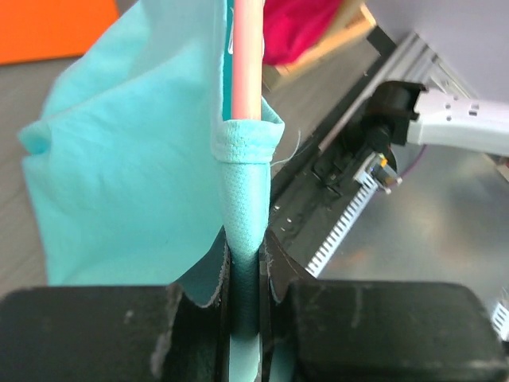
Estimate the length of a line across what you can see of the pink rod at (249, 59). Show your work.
Actual span ≈ 1.1 cm
Opposite edges: (233, 59), (262, 60)
Span in pixels = √((262 − 233)² + (60 − 59)²) = 29 px
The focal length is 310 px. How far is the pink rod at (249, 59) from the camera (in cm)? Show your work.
Distance = focal length × actual span ÷ span in pixels = 310 × 1.1 ÷ 29 = 11.8 cm
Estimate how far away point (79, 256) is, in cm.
34.9
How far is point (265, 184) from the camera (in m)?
0.114
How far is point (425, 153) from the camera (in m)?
0.613
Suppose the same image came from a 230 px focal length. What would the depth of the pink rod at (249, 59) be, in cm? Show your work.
Distance = focal length × actual span ÷ span in pixels = 230 × 1.1 ÷ 29 = 8.7 cm
